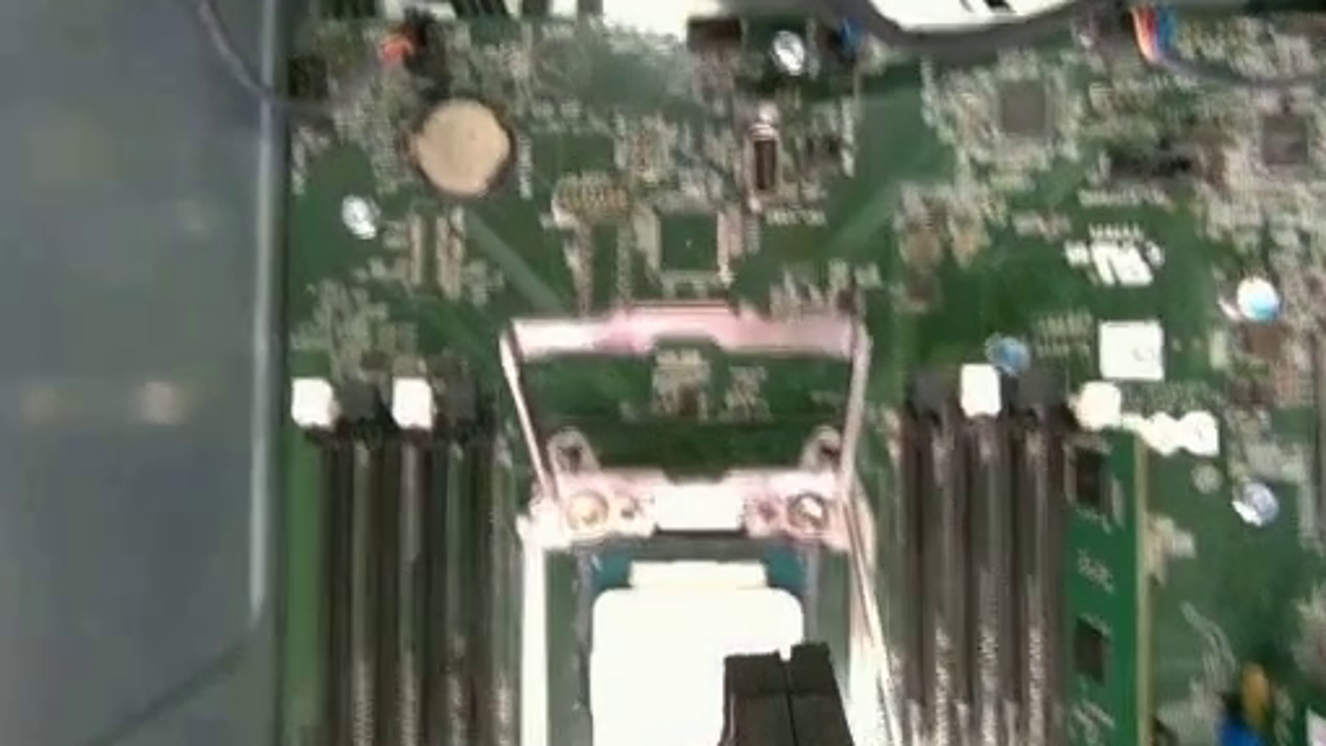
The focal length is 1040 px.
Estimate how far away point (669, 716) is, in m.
0.213
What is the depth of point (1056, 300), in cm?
22.5
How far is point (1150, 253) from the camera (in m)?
0.225
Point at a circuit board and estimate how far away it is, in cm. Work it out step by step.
Pixel: (1015, 302)
Edges: (286, 449), (1321, 441)
Size in the image = sqrt((1321 - 286)^2 + (449 - 441)^2) = 1035 px
Actual size: about 22.4 cm
Depth = focal length * actual size / size in the image = 1040 * 22.4 / 1035 = 22.5 cm
